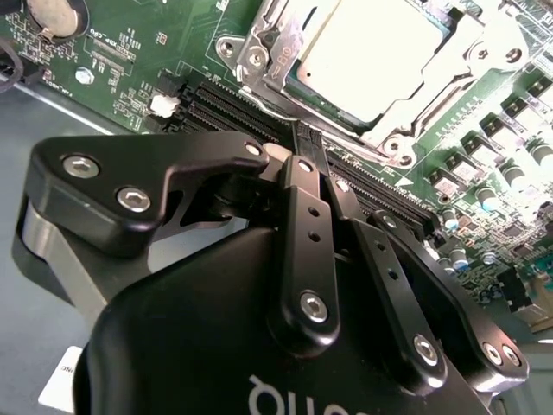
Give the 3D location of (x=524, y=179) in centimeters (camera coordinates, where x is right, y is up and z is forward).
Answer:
(11.2, 1.2, 15.2)

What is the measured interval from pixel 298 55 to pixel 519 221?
0.471 feet

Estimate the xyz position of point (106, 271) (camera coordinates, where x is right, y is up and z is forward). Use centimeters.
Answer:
(-3.4, -1.3, 7.0)

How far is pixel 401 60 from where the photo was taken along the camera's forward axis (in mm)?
128

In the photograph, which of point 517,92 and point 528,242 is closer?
point 517,92

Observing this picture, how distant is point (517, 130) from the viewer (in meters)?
0.14

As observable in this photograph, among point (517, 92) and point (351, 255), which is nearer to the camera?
point (351, 255)

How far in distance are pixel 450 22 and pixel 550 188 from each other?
0.325 ft

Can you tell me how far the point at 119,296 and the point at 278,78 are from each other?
107mm

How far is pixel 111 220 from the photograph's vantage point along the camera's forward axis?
0.07 meters

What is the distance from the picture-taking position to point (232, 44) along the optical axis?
0.456ft

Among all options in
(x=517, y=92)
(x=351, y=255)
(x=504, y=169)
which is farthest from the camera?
(x=504, y=169)

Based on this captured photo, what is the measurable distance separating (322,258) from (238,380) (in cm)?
3.6

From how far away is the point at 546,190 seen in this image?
163 millimetres

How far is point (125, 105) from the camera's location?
0.17 m

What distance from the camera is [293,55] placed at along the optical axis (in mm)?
132

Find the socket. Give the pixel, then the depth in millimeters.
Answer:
(260, 52), 134 millimeters

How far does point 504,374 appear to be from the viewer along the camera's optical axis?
0.08 m
